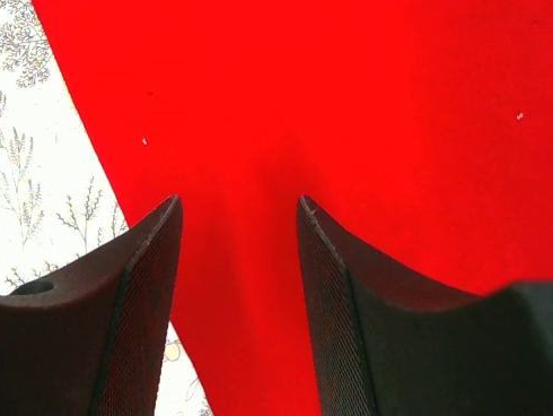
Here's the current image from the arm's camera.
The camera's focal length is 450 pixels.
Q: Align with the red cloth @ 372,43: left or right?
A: right
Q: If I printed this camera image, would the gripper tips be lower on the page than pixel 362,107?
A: yes
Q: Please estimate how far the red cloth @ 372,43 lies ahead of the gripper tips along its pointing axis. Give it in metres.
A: 0.109
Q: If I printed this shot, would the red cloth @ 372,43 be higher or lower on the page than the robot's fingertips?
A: higher
